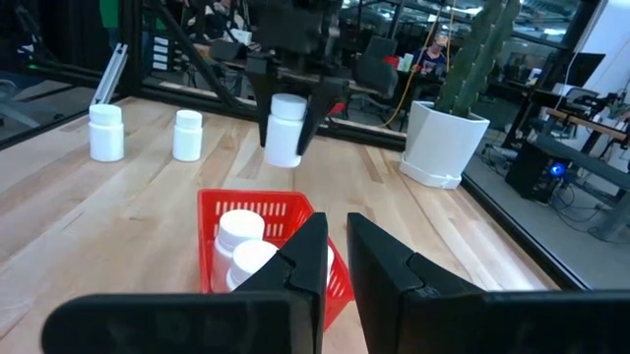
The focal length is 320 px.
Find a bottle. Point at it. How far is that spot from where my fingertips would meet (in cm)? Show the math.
Where the fingertips would meet: at (343, 230), depth ≈ 10.9 cm
Bottle: at (105, 113), depth ≈ 41.9 cm
Ahead = object depth - fingertip depth = 41.9 - 10.9 = 31.0 cm
Right of the fingertips ≈ -28.4 cm
Down from the fingertips ≈ -10.2 cm
Distance = sqrt(ahead^2 + right^2 + down^2) = sqrt(31.0^2 + (-28.4)^2 + (-10.2)^2) = 43.3 cm
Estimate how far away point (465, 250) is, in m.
0.442
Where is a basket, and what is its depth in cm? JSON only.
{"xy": [283, 206], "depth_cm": 35.7}
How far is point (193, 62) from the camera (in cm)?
68.7
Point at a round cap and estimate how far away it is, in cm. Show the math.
Pixel: (287, 103)
Edges: (272, 104), (306, 109)
Size in the image = sqrt((306 - 272)^2 + (109 - 104)^2) = 34 px
Physical size ≈ 3.4 cm
Distance from the camera = focal length * physical size / size in the image = 320 * 3.4 / 34 = 32.0 cm
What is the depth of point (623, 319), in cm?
3.5
